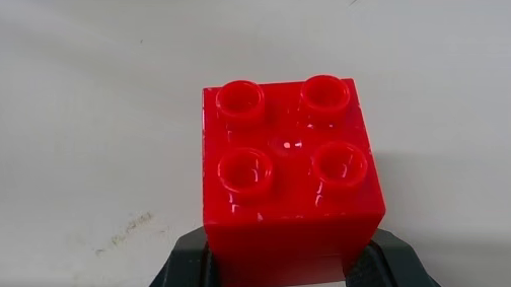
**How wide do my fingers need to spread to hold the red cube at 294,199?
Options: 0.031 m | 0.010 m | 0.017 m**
0.031 m

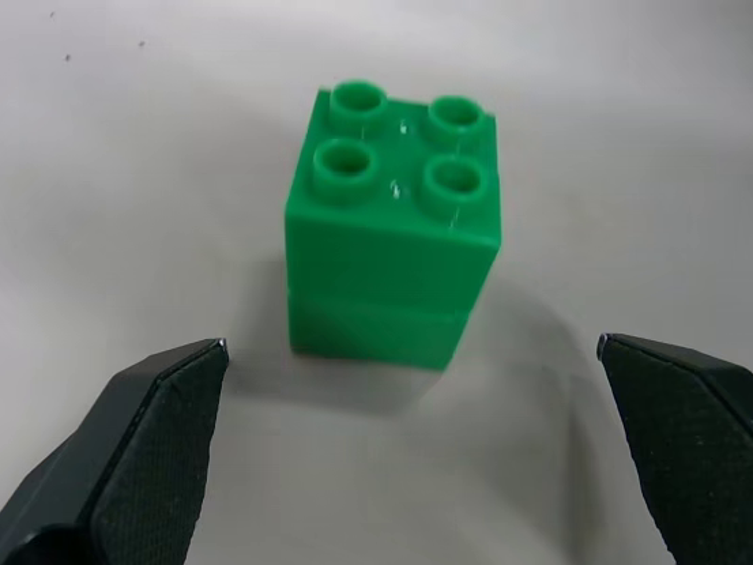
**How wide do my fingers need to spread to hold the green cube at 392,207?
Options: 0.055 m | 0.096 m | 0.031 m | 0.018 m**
0.031 m

